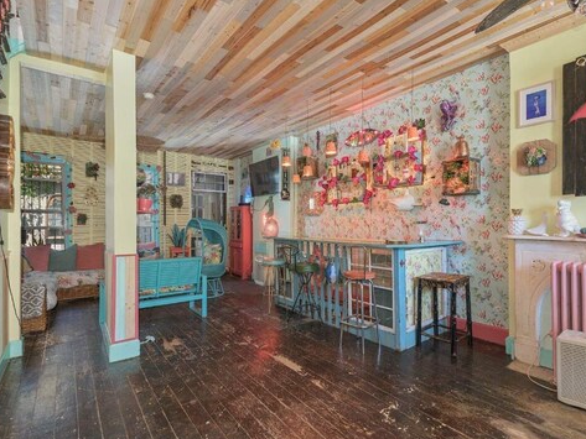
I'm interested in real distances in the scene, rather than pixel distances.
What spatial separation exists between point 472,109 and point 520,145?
798 mm

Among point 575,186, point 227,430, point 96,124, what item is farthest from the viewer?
point 96,124

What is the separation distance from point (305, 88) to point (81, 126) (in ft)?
14.2

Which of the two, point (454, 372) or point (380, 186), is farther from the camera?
point (380, 186)

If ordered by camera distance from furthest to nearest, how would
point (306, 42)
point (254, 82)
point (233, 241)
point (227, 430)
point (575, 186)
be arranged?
1. point (233, 241)
2. point (254, 82)
3. point (306, 42)
4. point (575, 186)
5. point (227, 430)

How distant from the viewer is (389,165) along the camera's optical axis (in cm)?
431

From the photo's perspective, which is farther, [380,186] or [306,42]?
[380,186]

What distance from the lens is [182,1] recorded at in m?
2.57

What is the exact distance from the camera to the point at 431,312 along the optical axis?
349 cm

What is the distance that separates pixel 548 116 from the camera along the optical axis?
2657 mm

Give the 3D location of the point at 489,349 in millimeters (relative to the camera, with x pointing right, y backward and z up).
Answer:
(1989, -3059, -1308)

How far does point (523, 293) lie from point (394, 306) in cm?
115

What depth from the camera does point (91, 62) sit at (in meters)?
3.61

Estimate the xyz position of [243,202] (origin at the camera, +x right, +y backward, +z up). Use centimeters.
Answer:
(-114, -801, 41)

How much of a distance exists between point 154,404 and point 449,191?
3399 mm

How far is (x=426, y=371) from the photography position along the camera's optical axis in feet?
8.79

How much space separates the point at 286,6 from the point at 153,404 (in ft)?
10.3

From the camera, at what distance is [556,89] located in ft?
8.60

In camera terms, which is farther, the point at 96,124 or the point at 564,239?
the point at 96,124

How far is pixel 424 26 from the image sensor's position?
2.68 meters

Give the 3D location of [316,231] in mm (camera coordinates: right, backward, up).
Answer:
(451, -5720, -224)

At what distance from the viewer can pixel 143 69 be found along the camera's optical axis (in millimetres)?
3688

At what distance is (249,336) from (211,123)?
11.7 ft
